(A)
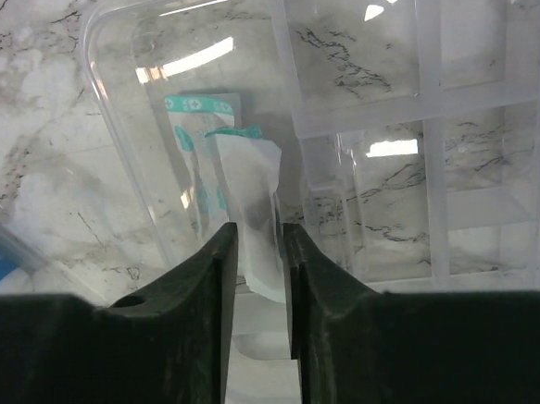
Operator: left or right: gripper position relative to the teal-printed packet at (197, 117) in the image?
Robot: right
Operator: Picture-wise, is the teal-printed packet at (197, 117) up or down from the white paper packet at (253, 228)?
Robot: up
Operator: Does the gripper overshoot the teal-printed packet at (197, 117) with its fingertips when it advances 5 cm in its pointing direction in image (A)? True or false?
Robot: true
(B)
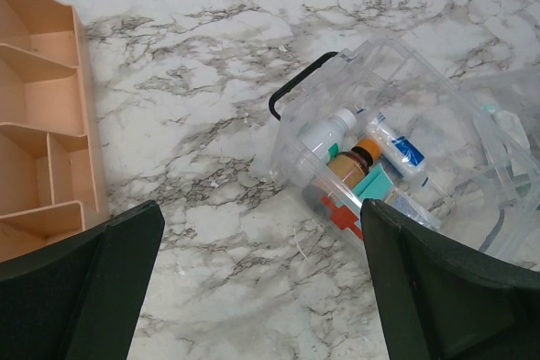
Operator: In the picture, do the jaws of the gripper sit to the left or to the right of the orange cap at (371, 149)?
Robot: left
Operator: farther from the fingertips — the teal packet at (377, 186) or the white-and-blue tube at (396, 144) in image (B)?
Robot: the white-and-blue tube
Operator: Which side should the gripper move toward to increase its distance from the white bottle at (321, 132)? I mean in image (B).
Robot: left
